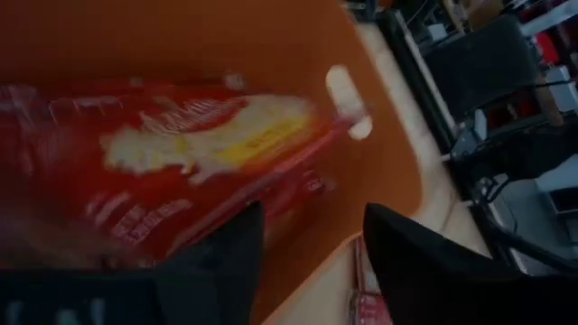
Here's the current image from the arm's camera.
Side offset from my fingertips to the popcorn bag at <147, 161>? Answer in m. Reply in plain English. The side offset from the fingertips to the popcorn bag at <147, 161> works out to 0.082 metres to the left.
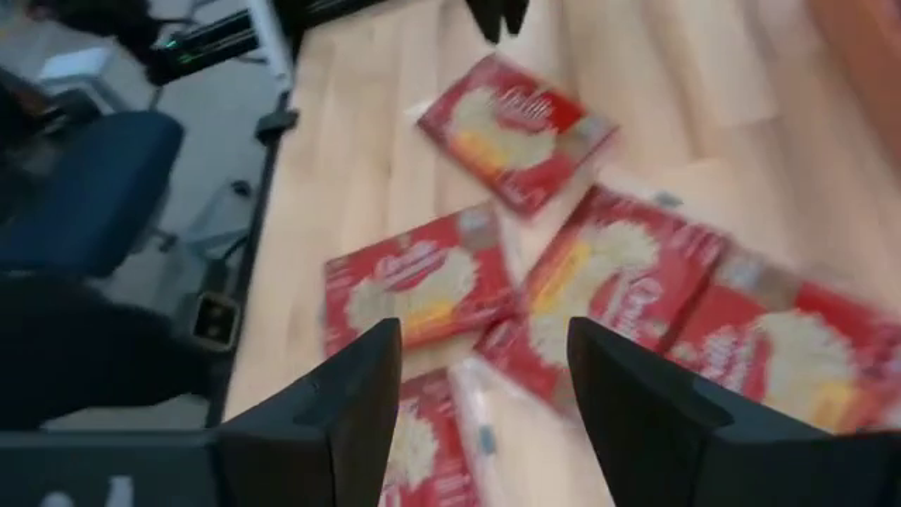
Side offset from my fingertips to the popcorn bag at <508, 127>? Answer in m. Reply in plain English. The side offset from the fingertips to the popcorn bag at <508, 127> works out to 0.043 metres to the right.
